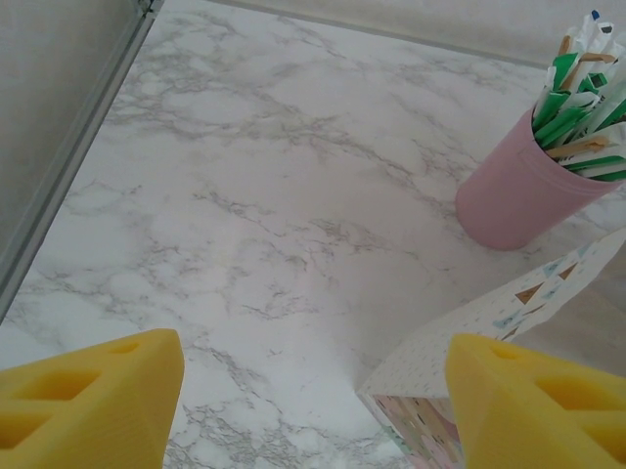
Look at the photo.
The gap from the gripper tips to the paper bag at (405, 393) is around 0.164 m.
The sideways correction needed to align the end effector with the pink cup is 0.195 m right.
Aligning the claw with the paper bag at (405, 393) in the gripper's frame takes 0.055 m right and 0.127 m down.
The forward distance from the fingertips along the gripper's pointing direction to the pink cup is 0.272 m.
